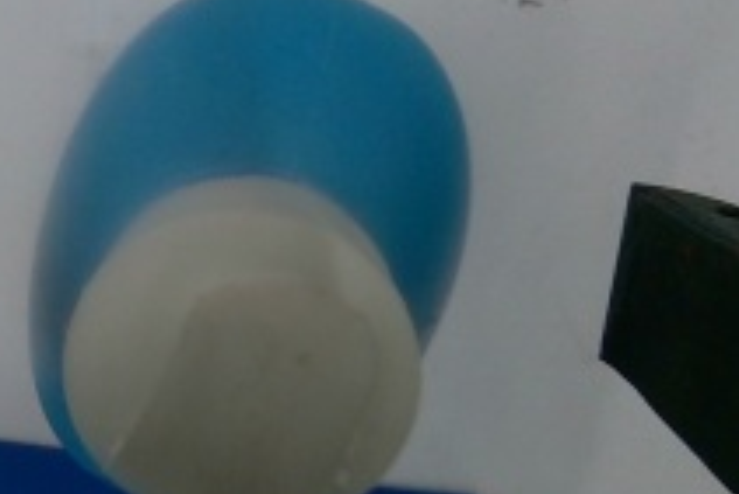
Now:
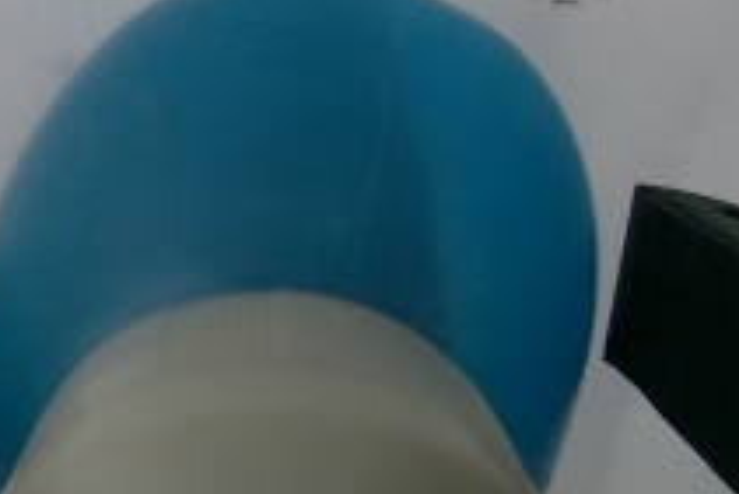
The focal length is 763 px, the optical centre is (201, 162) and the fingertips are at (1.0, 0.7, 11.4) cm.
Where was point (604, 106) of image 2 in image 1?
[564, 97]
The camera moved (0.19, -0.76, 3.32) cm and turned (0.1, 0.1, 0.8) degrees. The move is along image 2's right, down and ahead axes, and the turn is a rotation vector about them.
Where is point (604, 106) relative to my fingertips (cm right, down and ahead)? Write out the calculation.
Same point in image 1: (564, 97)
Lens distortion: small
With the camera's turn undone = (564, 97) rotated by (-0.1, -0.1, -0.8) degrees = (561, 93)
Parallax in x = 561 - 604 = -43 px
Pixels from centre = 561 - 201 = 360 px
Depth = (focal length * move right - pixels from centre * move ahead) / parallax = (763 * 0.19 - 360 * 3.32) / (-43) = (144.97 - 1195.2) / (-43) = -1050.23 / (-43) = 24.4 cm
Right of the camera = (x - centre x) * depth / focal length = (604 - 201) * 24.4 / 763 = 12.9 cm
Down from the camera = (y - centre y) * depth / focal length = (106 - 162) * 24.4 / 763 = -1.8 cm
Offset = (right, down, depth) - fingertips = (12.9, -1.8, 24.4) - (1.0, 0.7, 11.4) = (11.9, -2.5, 13.0) cm
Between the fingers? no
